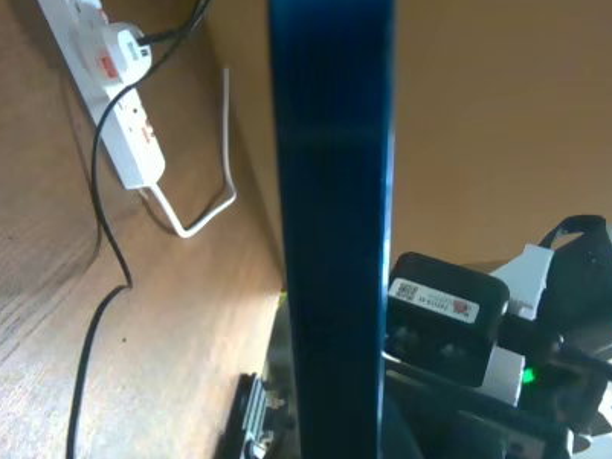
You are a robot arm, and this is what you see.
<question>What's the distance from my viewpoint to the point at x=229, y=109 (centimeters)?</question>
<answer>85.0 cm</answer>
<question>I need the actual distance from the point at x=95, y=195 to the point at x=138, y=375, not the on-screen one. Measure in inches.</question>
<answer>6.8 in</answer>
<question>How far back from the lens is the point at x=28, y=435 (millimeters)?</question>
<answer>354 mm</answer>
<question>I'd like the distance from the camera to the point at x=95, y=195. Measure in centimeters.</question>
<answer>47.3 cm</answer>
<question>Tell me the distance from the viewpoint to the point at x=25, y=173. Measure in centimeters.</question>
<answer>39.7 cm</answer>
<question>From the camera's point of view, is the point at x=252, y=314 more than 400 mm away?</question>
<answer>yes</answer>
